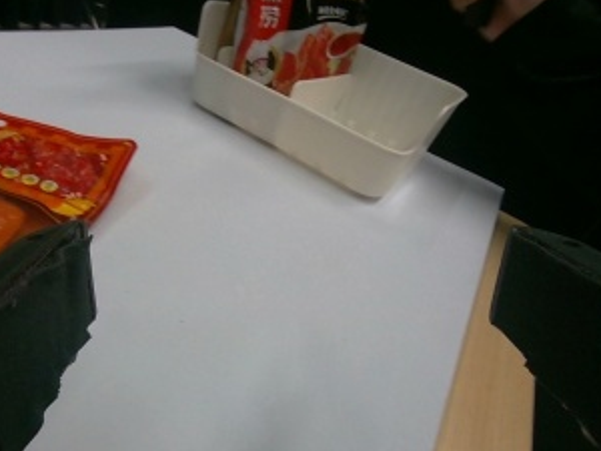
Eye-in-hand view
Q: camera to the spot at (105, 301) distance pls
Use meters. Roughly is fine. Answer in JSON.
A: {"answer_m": 0.20}
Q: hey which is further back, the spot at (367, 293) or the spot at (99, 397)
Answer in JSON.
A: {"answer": "spot at (367, 293)"}
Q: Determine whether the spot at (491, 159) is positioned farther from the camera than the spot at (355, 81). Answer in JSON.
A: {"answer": true}
